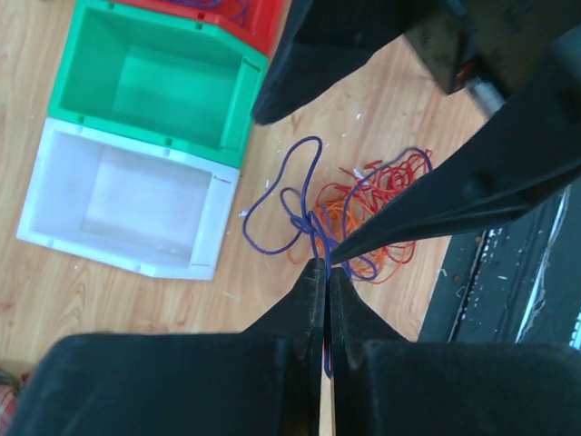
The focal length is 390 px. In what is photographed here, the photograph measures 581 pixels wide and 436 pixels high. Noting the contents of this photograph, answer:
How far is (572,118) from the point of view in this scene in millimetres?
71

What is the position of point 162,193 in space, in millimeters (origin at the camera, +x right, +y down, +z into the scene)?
(-143, -27, 461)

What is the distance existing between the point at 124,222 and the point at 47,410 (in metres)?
0.465

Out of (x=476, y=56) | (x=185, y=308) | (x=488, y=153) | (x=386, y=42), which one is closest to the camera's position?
(x=488, y=153)

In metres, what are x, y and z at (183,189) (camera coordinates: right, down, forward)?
(-0.119, -0.032, 0.458)

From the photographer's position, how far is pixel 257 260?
1.463ft

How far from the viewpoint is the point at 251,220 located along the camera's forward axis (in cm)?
44.8

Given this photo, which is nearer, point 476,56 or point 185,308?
point 476,56

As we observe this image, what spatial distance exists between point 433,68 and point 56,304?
1.597 ft

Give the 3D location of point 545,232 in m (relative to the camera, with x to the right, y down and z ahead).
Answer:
(0.277, 0.015, 0.398)

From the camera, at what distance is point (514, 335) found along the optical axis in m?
0.400

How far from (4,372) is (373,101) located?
52.3 cm

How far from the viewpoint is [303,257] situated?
439 mm

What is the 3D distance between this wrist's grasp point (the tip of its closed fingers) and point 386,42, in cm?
10.7

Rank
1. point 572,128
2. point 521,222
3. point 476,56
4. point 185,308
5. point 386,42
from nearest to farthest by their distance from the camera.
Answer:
point 572,128
point 476,56
point 386,42
point 521,222
point 185,308

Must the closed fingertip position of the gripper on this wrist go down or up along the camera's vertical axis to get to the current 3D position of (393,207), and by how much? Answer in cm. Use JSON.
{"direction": "up", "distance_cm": 2.4}

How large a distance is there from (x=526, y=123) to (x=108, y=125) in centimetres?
38.2

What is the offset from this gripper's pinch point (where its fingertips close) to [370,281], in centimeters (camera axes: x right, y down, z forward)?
(7.5, 5.0, 27.9)

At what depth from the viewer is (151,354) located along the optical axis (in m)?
0.035

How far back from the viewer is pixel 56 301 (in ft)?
1.572

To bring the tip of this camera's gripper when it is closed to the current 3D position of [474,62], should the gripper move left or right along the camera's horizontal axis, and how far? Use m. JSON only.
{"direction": "right", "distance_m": 0.056}

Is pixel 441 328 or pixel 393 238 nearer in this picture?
pixel 393 238

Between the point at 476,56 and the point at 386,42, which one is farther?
the point at 386,42

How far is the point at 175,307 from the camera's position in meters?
0.459

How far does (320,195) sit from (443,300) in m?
0.181

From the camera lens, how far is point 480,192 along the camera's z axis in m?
0.102

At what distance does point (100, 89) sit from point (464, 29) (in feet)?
1.375
